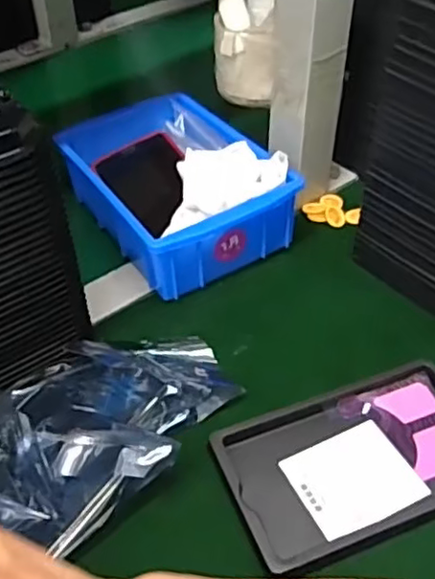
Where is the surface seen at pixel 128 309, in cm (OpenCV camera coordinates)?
(-6.7, 1.5, 48.1)

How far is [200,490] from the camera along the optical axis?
1.242ft

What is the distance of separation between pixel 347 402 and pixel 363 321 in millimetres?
83

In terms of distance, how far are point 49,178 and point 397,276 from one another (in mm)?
271

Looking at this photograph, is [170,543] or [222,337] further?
[222,337]

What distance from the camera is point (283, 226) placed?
1.656 feet

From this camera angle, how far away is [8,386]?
0.42 m

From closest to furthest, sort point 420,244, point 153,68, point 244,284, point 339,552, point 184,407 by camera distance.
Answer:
1. point 339,552
2. point 184,407
3. point 420,244
4. point 244,284
5. point 153,68

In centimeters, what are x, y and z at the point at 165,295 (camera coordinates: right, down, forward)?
(-4.0, 0.4, 48.4)

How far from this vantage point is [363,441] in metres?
0.40

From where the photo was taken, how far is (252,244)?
0.50 m

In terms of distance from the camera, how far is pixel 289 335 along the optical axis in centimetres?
47.1

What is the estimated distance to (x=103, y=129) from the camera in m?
0.58

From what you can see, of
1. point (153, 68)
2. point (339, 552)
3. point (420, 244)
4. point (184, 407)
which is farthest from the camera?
point (153, 68)

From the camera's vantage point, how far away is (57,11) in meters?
0.80

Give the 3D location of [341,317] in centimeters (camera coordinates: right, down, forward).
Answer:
(9.3, 2.1, 48.3)

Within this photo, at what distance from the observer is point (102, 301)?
0.49 m

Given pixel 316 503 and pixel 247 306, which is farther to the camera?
pixel 247 306

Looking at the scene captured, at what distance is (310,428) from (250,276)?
149mm

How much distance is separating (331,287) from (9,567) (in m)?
0.33

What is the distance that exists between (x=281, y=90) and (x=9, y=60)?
1.522 ft

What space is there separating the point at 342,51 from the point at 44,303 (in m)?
0.29

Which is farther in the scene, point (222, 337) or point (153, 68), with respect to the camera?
point (153, 68)
